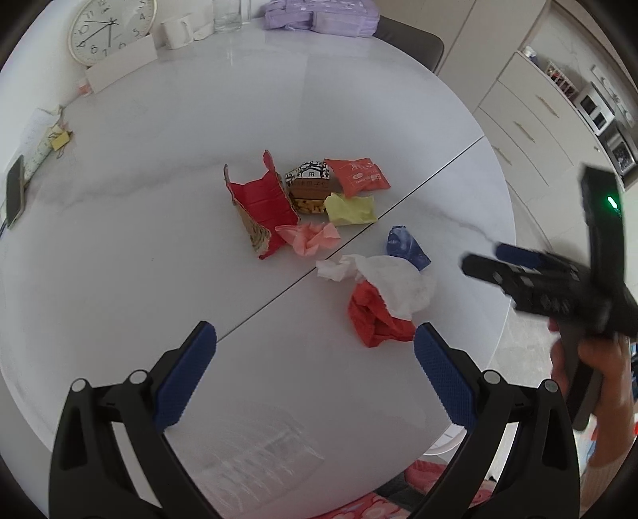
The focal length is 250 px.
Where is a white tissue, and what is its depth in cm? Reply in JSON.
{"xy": [393, 286], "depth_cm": 21.6}
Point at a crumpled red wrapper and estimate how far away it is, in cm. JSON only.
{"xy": [375, 319], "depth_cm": 21.3}
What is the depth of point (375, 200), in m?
0.284
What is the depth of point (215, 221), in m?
0.249
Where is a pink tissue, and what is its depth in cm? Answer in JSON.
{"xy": [309, 237], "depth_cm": 23.6}
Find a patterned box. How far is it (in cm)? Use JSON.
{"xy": [309, 185], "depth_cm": 25.1}
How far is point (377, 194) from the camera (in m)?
0.287
